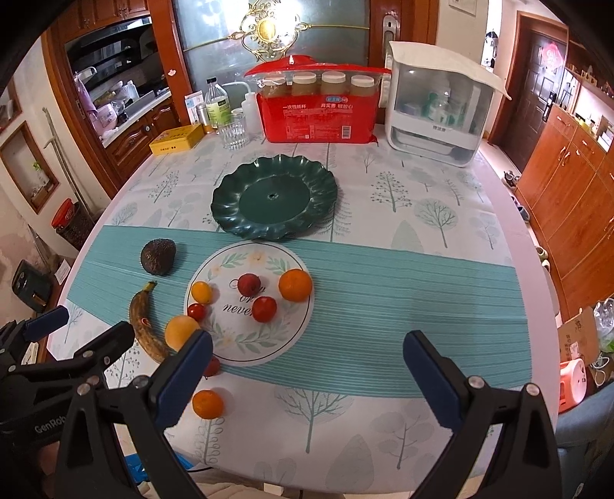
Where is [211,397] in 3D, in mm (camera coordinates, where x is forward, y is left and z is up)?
(235, 117, -163)

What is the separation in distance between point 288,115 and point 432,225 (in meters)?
0.413

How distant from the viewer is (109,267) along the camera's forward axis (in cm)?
38.2

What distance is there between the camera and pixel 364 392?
25.8 centimetres

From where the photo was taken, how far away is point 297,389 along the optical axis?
0.266 metres

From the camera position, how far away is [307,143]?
0.562 meters

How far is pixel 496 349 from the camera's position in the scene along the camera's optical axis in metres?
0.262

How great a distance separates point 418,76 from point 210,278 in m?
0.604

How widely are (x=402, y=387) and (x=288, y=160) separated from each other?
482mm

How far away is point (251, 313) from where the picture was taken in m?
0.307

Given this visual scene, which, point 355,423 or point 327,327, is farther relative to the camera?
point 327,327

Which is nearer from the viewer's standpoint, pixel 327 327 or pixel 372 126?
pixel 327 327

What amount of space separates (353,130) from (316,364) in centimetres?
53.2

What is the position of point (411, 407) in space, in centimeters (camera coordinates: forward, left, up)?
(24.0, -13.4, -18.4)

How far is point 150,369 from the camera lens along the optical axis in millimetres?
275

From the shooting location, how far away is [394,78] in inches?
14.98

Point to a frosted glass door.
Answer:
[268, 50]

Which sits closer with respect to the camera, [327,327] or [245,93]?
[327,327]
